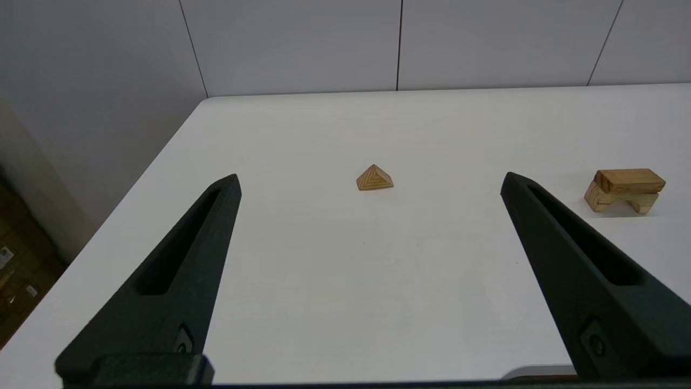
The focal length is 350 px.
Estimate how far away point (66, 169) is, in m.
0.857
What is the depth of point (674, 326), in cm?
6.6
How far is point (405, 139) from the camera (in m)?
0.564
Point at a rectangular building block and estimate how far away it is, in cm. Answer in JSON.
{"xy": [629, 181], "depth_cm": 39.1}
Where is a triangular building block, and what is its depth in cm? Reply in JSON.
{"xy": [374, 177], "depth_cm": 46.4}
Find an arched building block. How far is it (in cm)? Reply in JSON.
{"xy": [621, 201], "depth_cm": 40.6}
